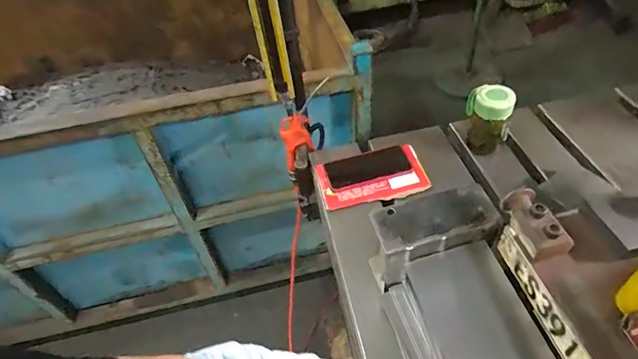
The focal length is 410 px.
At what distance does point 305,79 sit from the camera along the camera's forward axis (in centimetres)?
101.8

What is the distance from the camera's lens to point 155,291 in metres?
1.621

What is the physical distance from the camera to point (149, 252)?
4.847ft

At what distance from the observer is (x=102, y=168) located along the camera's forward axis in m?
1.129

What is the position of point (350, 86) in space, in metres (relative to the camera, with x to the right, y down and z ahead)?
(0.083, -0.242, 1.077)

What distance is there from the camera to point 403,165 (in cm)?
82.0

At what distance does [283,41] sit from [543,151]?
523mm

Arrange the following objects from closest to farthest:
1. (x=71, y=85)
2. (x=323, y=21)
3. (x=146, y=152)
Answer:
(x=146, y=152), (x=323, y=21), (x=71, y=85)

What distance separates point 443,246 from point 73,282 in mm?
1433

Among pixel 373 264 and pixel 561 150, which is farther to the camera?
pixel 561 150

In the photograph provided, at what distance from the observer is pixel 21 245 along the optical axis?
1293mm

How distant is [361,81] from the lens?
41.87 inches

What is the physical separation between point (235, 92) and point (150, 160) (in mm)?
310

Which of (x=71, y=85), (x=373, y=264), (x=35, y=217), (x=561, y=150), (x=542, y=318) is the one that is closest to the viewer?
(x=542, y=318)

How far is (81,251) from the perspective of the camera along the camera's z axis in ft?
4.290

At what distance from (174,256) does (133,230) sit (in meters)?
0.245

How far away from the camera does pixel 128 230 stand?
51.69 inches

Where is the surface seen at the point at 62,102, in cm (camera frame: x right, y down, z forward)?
(-113.7, -34.4, 184.0)

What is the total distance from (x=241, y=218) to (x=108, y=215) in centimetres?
40.2

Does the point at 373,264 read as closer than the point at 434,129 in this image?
Yes

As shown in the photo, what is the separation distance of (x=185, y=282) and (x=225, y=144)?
2.407 ft

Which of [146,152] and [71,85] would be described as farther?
[71,85]

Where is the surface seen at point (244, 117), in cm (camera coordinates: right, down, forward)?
(-19.9, -16.7, 110.9)
